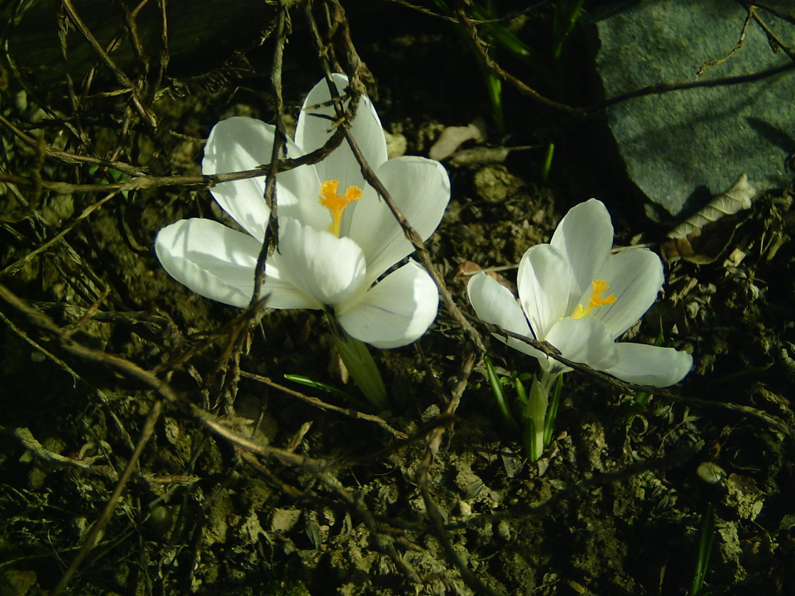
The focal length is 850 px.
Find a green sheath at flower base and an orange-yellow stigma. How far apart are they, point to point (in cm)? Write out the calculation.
Green sheath at flower base: at (361, 369), depth ≈ 26.0 cm
Orange-yellow stigma: at (337, 201), depth ≈ 23.9 cm
Difference across the image ≈ 4.9 cm
Depth difference = 26.0 − 23.9 = 2.1 cm
Distance = √(difference across the image² + depth difference²) = √(4.9² + 2.1²) = 5.3 cm
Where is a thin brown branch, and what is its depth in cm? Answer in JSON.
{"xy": [326, 405], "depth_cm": 24.4}
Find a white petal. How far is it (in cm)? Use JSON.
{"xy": [250, 192], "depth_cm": 24.2}
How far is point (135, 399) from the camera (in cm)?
28.3
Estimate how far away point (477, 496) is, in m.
0.265
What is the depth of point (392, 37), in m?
0.339
